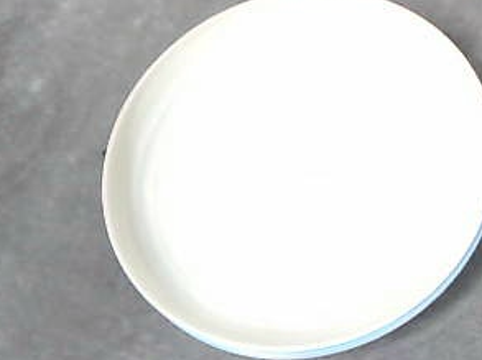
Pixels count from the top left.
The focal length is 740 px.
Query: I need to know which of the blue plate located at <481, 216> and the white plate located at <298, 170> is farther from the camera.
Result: The white plate
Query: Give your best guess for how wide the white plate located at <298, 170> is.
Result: 20.3 cm
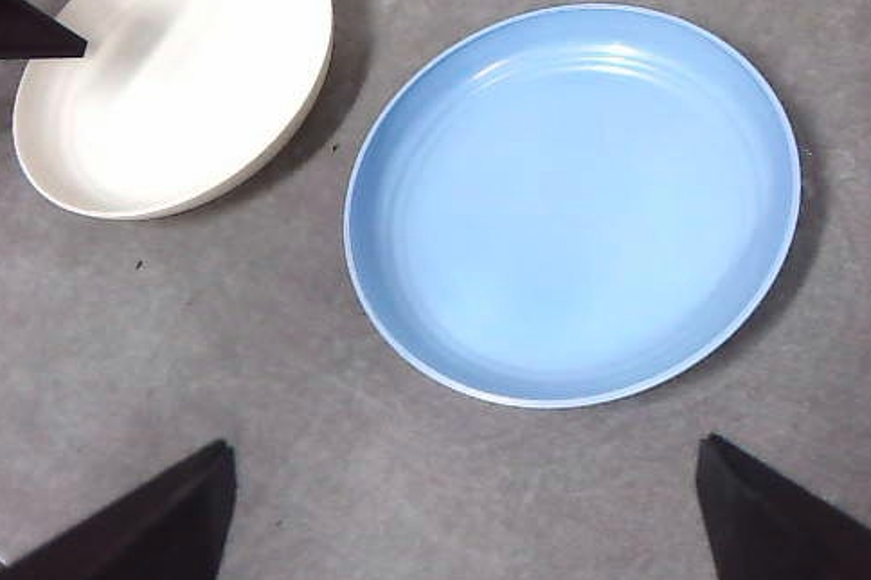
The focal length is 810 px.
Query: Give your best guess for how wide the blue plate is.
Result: 19.8 cm
